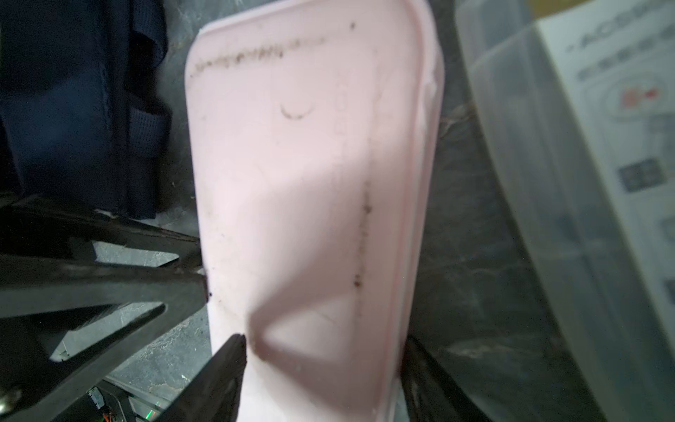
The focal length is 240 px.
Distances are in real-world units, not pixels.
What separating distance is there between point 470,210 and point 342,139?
0.153 ft

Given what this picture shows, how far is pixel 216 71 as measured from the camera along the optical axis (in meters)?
0.081

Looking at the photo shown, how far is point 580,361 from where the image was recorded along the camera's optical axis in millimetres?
69

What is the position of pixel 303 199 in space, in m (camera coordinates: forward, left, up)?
(0.073, 0.007, 0.003)

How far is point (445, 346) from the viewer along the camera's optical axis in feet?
0.289

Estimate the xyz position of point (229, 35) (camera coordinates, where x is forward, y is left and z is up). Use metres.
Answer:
(0.078, 0.031, 0.054)

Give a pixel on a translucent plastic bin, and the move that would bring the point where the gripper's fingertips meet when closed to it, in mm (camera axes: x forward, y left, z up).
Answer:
[529,190], offset (-27, -59, 56)

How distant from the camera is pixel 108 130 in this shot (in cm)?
12.5

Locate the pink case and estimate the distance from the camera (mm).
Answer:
[310,164], 70 mm

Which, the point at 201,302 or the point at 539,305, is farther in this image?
the point at 201,302

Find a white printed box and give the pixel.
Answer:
[606,109]

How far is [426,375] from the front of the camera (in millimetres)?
72

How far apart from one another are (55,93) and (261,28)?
11.0 cm

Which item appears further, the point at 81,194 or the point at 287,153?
the point at 81,194

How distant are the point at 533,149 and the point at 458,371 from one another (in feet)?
0.248

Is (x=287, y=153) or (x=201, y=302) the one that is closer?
(x=287, y=153)

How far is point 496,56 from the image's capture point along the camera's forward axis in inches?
2.55

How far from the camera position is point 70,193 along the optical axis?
0.126 meters

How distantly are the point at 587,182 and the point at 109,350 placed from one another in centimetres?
16.1

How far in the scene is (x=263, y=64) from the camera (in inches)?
2.81
